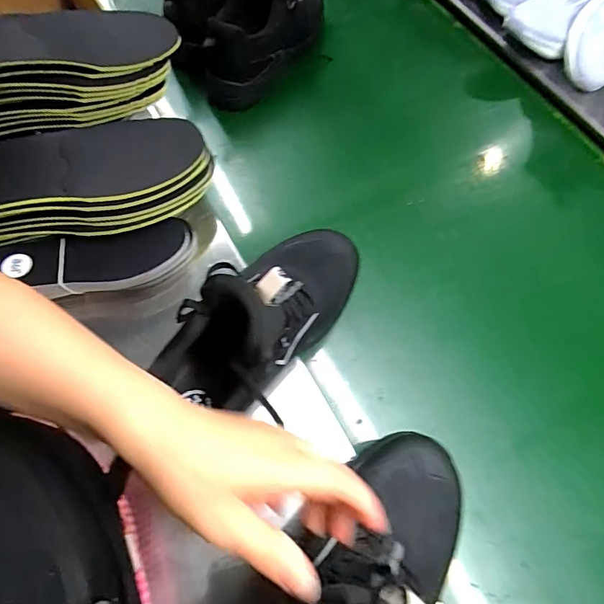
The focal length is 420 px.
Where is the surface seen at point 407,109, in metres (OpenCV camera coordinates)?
(0.161, -0.299, 0.622)

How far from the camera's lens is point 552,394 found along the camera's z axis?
0.516m

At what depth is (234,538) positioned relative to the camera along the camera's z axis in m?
0.223

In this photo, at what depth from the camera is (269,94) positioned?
595 millimetres

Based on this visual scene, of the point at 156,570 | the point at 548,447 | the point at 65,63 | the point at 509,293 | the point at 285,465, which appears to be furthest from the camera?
the point at 509,293

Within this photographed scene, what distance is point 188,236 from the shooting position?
1.526 feet

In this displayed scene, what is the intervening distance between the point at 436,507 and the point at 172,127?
0.455 metres

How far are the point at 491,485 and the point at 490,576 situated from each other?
0.254ft

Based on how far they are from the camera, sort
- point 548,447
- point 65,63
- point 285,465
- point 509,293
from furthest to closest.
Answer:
point 509,293, point 548,447, point 65,63, point 285,465

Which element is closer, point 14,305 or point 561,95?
point 14,305

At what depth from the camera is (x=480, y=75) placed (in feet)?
2.109

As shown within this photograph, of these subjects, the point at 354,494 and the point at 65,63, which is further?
the point at 65,63

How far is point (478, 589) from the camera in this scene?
438 mm

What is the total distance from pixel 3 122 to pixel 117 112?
0.370 ft

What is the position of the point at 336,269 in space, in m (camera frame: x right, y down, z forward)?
(0.034, -0.036, 0.436)

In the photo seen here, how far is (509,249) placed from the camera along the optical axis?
0.567 m

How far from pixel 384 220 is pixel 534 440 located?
0.999 ft

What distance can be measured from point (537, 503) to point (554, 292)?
250 millimetres

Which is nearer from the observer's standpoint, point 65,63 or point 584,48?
point 65,63

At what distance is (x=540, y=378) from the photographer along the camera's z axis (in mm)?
523

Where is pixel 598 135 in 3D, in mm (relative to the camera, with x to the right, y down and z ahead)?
(465, -267, 656)

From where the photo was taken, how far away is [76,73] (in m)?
0.392

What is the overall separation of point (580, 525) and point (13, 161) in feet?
2.198
